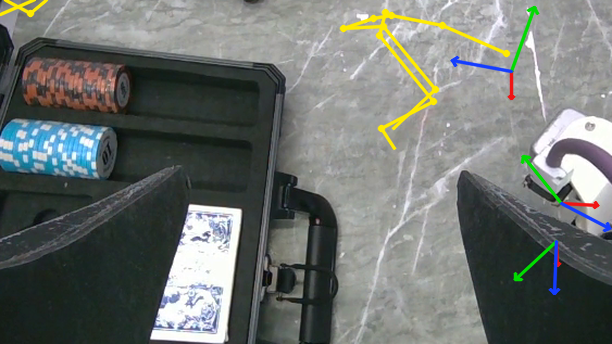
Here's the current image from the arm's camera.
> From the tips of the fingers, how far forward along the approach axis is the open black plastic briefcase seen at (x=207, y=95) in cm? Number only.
18.7
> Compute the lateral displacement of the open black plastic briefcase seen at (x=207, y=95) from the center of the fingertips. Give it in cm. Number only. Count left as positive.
10.8
